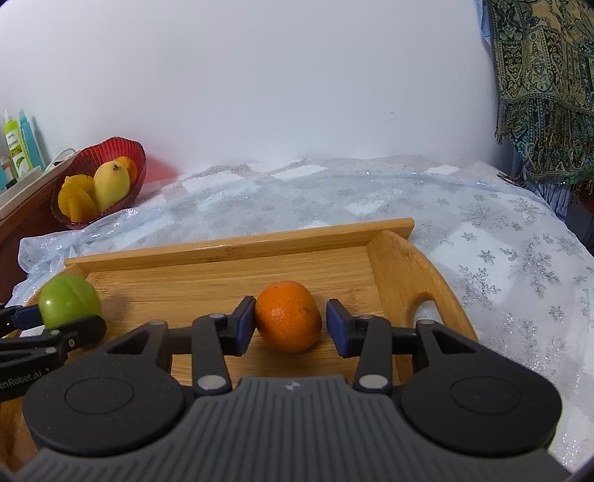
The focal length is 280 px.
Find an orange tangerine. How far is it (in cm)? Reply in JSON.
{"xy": [287, 315], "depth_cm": 13.5}
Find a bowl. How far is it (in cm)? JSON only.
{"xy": [137, 155], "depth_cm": 43.6}
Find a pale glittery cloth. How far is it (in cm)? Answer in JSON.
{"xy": [501, 237], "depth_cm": 21.8}
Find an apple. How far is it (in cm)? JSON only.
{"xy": [68, 301], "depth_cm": 14.7}
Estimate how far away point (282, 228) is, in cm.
28.2
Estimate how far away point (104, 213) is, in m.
0.367
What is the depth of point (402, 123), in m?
0.463
